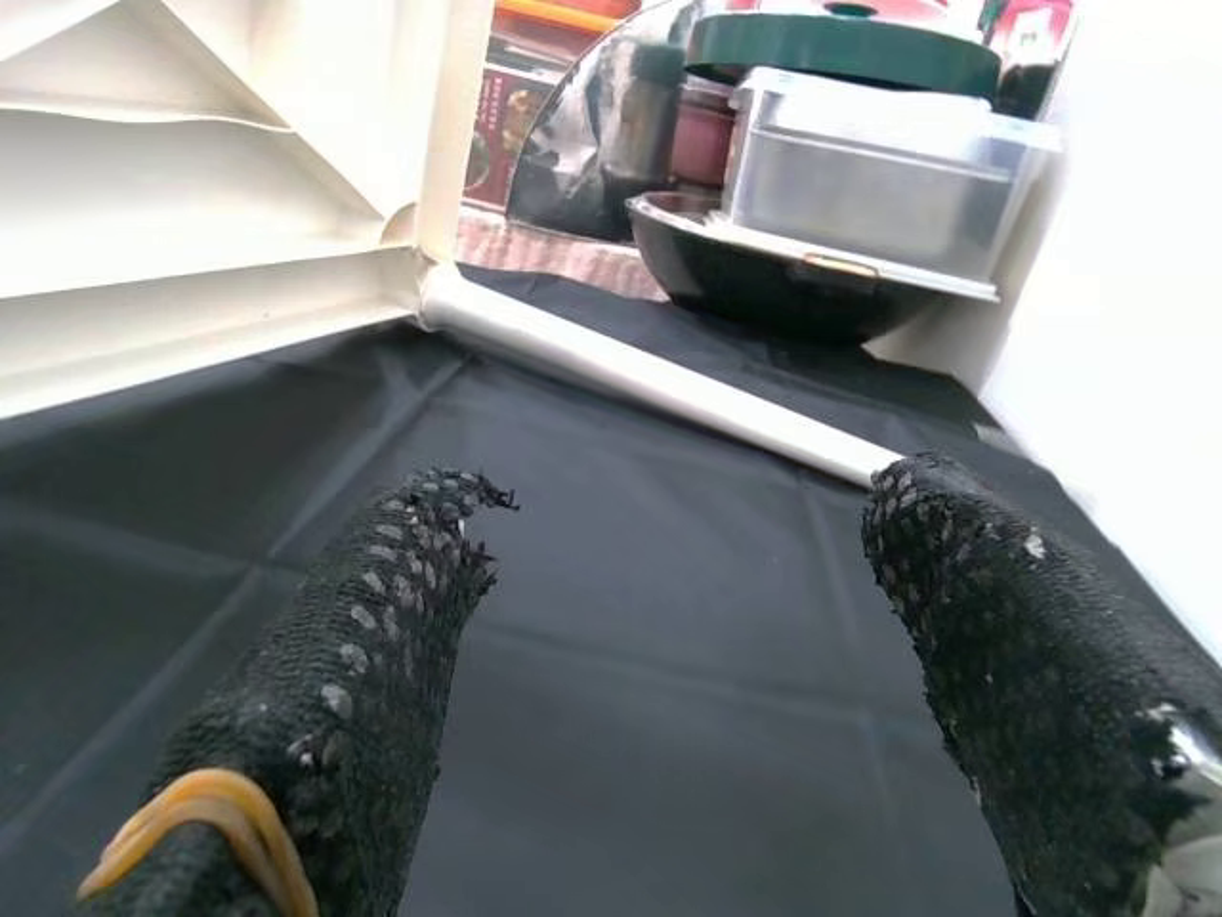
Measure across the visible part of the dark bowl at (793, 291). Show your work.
Actual size ≈ 29.5 cm
Endpoints: (633, 225), (889, 331)
Size in the image = √((889 − 633)² + (331 − 225)²) = 277 px
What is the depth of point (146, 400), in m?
0.398
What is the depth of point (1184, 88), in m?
0.529
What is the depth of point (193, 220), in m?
0.354
